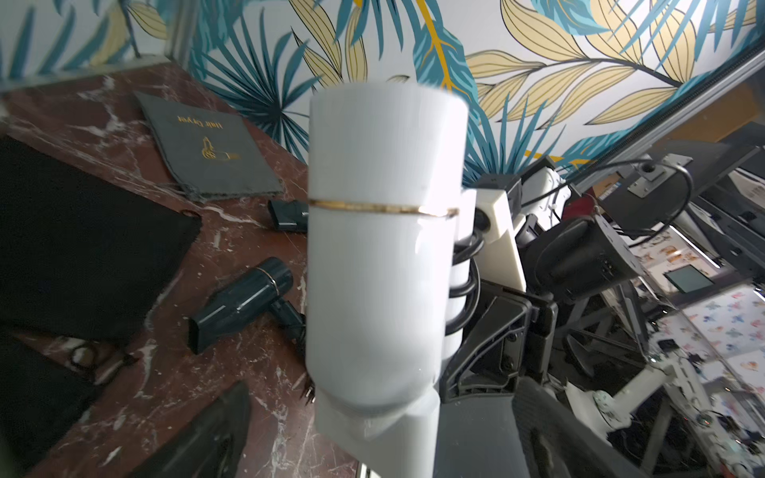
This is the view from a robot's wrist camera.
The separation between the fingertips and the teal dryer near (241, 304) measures 0.348 metres.
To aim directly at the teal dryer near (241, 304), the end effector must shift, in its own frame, down.
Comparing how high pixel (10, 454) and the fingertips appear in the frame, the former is lower.
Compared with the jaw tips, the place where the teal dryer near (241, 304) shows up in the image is higher.
